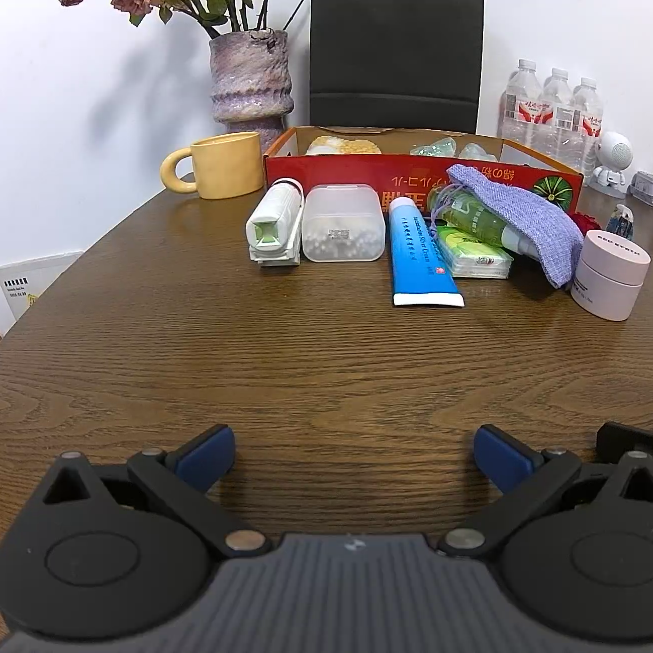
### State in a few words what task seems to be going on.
Possibly picking up tabletop items

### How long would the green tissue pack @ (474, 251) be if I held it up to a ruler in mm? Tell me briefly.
In real life, the green tissue pack @ (474, 251) is about 58 millimeters long.

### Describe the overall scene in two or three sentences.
A dark gripper with blue pads on its fingers is held open over a brown wood-grain table. Toward the back of the table are assorted household items, including a mug, a clear plastic container, a squeeze tube, a cloth pouch and an open cardboard box. Behind them are a vase of flowers, some plastic bottles and a black chair back against a white wall.

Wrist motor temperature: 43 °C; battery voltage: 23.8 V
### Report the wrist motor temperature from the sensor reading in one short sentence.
The wrist motor temperature is 43 °C.

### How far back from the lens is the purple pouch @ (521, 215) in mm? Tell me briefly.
Measured from the camera, the purple pouch @ (521, 215) is 241 millimeters away.

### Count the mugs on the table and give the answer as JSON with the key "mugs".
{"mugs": 1}

